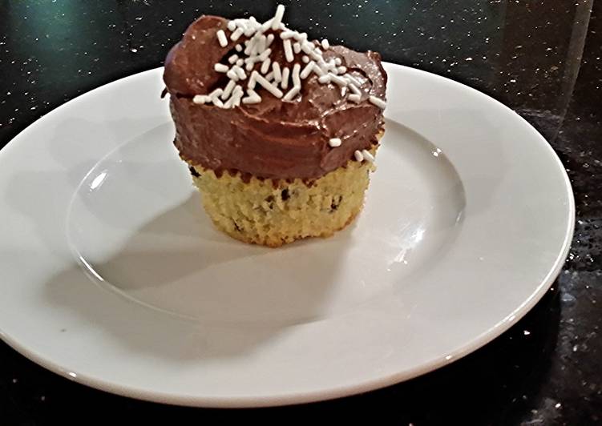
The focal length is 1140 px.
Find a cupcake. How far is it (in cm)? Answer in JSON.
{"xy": [274, 127], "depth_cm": 33.9}
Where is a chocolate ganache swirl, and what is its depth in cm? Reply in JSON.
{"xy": [271, 117], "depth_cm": 34.0}
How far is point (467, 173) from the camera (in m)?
0.385
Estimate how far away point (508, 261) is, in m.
0.335
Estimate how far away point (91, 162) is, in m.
0.406
